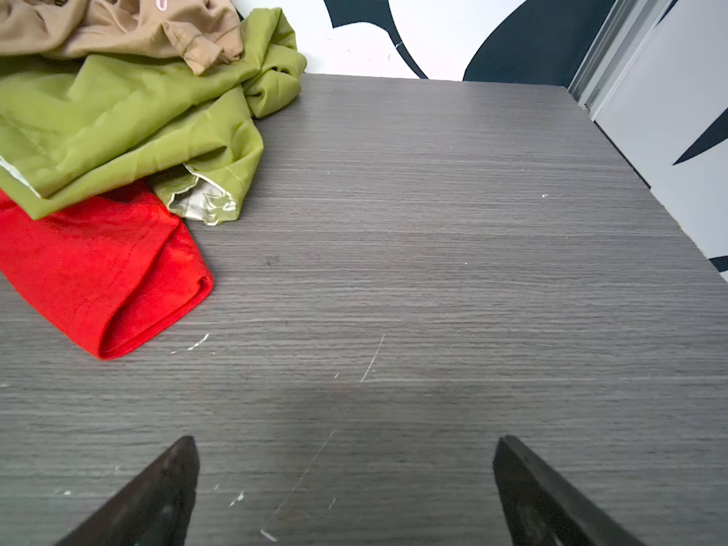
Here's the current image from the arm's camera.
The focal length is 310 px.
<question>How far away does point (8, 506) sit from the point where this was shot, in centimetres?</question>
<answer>11.4</answer>
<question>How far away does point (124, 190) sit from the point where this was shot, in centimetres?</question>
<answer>19.8</answer>
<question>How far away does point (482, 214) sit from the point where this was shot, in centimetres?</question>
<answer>23.8</answer>
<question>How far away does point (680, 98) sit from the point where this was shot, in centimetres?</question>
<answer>32.5</answer>
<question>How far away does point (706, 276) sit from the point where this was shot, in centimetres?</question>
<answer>22.1</answer>
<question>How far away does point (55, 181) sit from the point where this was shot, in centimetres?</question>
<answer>16.1</answer>
